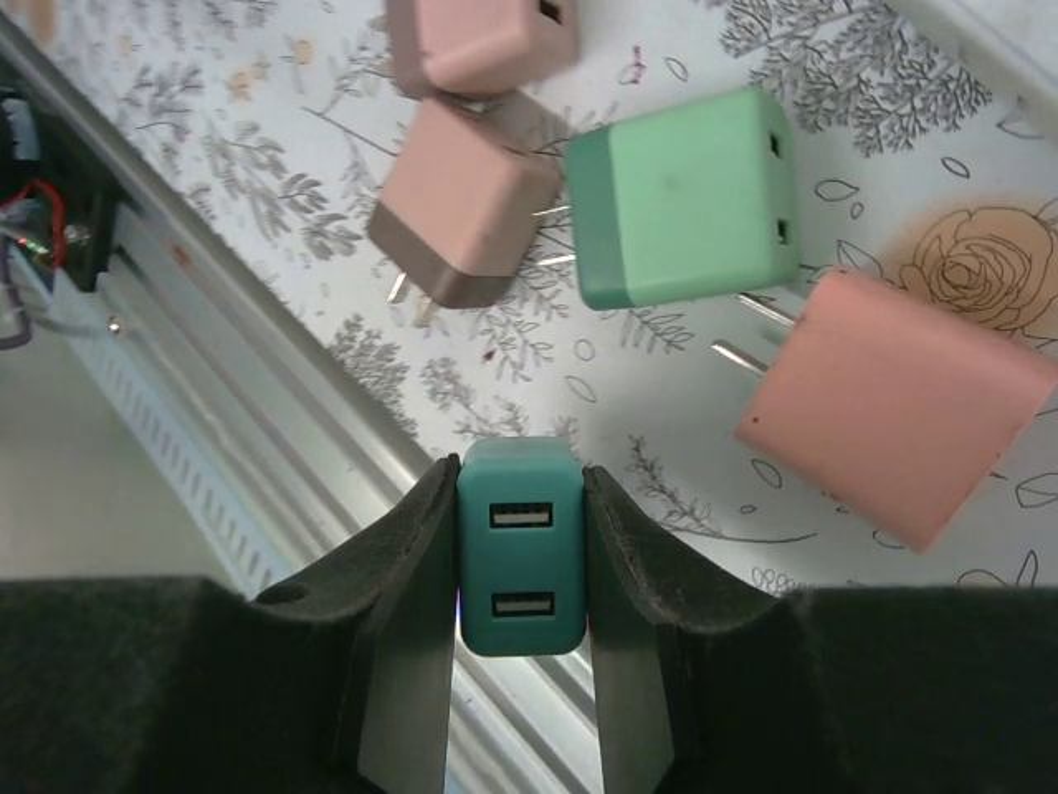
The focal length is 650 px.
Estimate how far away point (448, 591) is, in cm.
7.7
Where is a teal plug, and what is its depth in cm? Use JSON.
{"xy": [521, 554], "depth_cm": 12.8}
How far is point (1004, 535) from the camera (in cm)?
13.4
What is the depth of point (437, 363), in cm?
22.0
